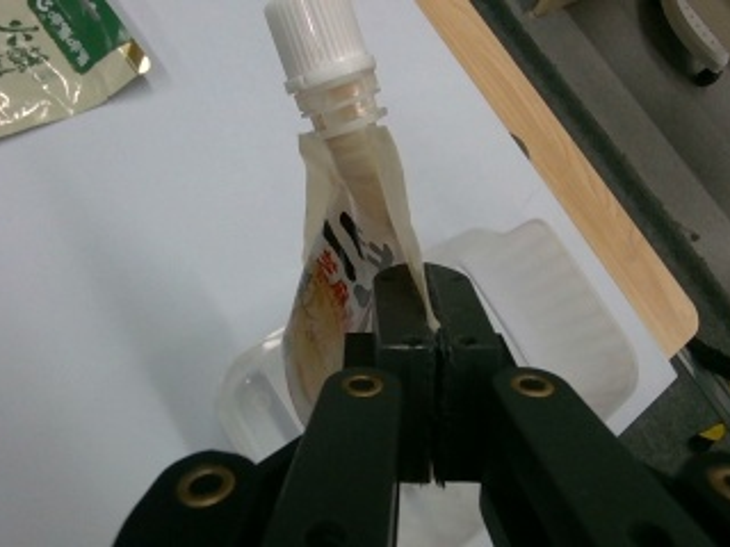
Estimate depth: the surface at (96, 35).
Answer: ~36.4 centimetres
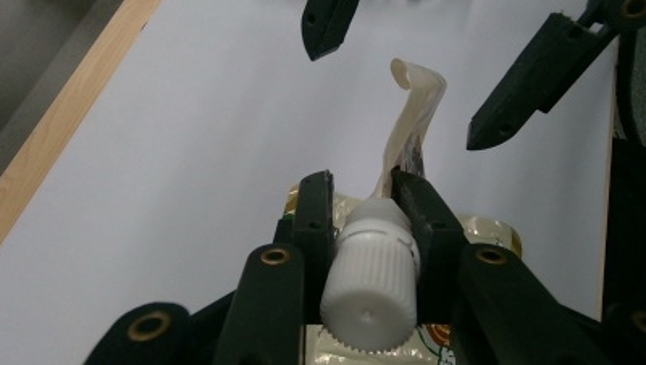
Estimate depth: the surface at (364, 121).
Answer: ~31.6 centimetres
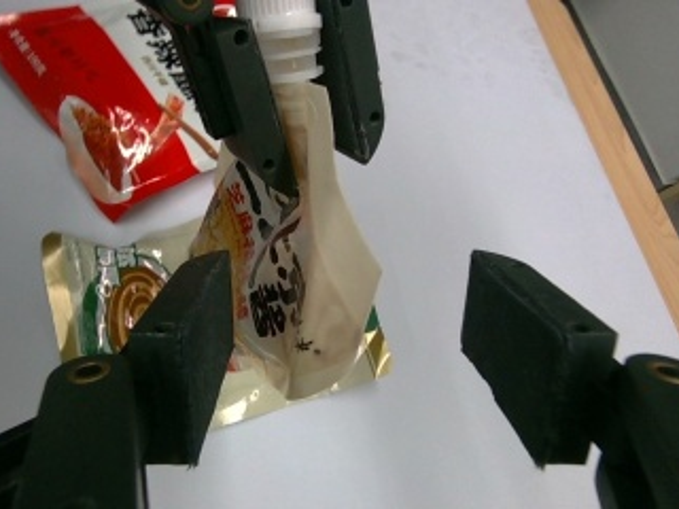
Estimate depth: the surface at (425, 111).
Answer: ~38.7 centimetres
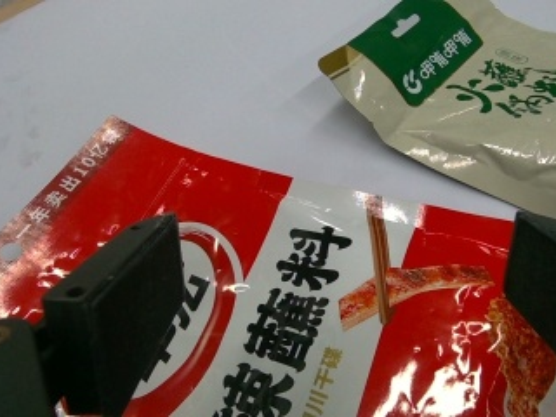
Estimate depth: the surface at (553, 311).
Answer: ~7.4 centimetres
